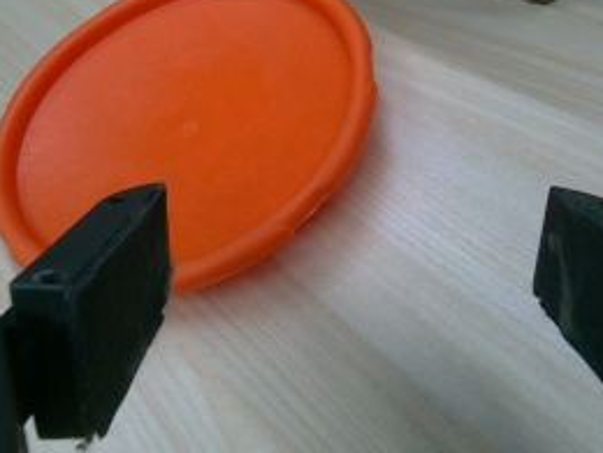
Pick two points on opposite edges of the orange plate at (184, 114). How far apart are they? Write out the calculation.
Real size ≈ 14.2 cm
Edge pixels: (12, 249), (357, 19)
Apparent size = sqrt((357 - 12)^2 + (249 - 19)^2) = 415 px
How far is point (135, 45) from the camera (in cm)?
22.7
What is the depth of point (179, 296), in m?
0.16
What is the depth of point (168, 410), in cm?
14.5
